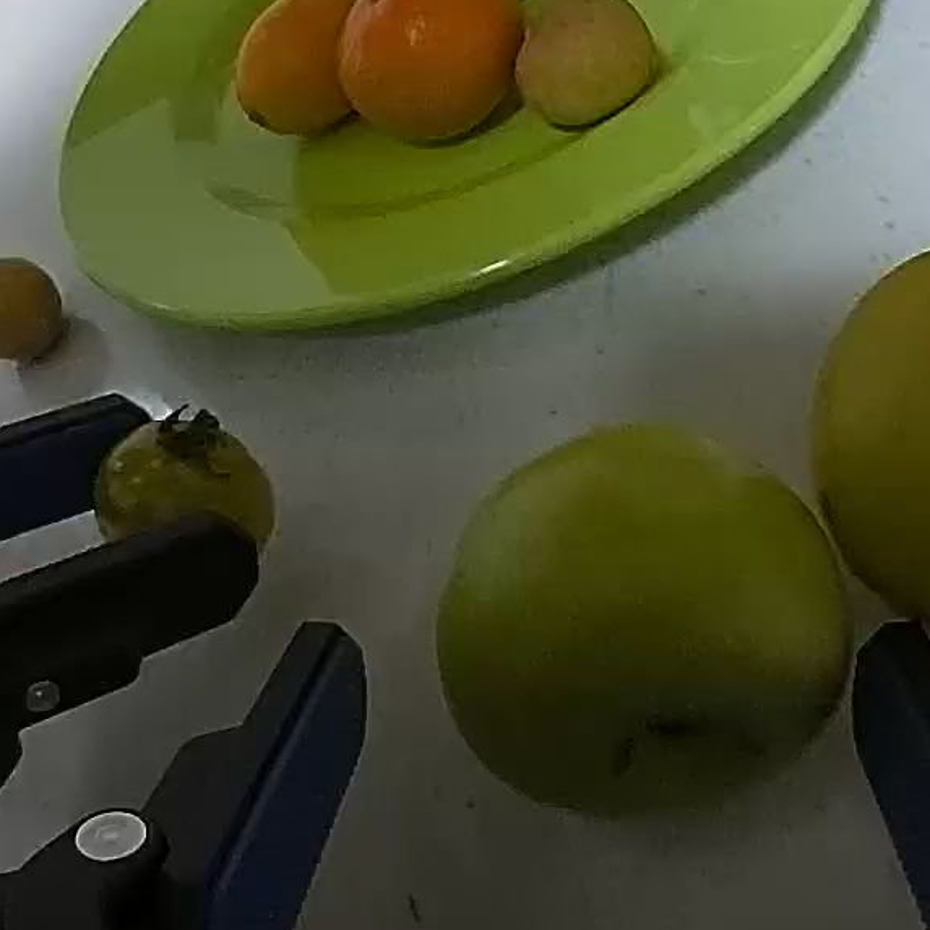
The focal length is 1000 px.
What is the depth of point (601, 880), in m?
0.12
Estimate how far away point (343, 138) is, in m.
0.23
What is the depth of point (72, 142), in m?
0.24
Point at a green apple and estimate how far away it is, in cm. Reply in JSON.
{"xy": [645, 619], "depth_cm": 10.0}
